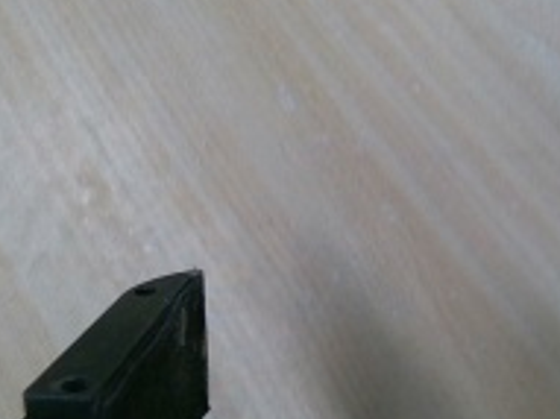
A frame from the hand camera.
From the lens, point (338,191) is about 13.5cm away.
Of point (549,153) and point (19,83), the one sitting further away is point (19,83).
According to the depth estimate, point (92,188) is 14.9cm from the camera.
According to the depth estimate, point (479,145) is 13.0cm from the camera.
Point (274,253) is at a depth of 13.6cm.
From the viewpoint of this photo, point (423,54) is 13.6cm away.
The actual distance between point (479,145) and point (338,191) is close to 3.1cm.
